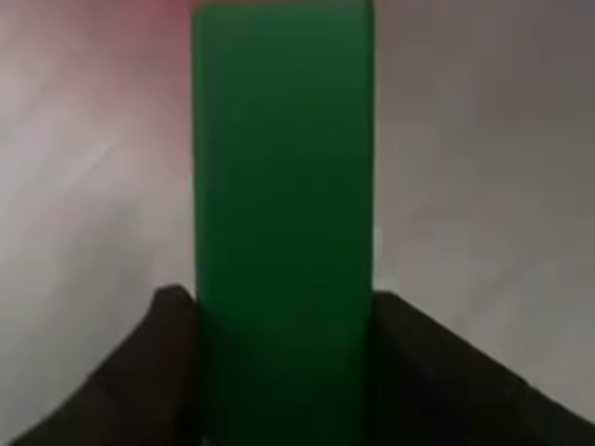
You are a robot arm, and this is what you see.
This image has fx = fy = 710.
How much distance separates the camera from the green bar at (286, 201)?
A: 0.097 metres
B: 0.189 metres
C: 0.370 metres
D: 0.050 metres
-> A: 0.097 metres
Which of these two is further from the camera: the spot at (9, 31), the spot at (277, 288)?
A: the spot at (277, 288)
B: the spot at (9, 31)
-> B: the spot at (9, 31)
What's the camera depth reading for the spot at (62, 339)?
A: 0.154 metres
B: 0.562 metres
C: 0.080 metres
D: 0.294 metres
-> A: 0.154 metres
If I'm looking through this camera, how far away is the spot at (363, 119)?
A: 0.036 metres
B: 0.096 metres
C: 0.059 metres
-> B: 0.096 metres
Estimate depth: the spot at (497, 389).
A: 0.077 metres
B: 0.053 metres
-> A: 0.077 metres
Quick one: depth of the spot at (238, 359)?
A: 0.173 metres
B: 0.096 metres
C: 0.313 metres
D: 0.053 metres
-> B: 0.096 metres
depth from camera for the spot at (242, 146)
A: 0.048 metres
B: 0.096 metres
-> B: 0.096 metres
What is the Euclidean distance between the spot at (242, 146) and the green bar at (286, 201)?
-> 0.010 metres
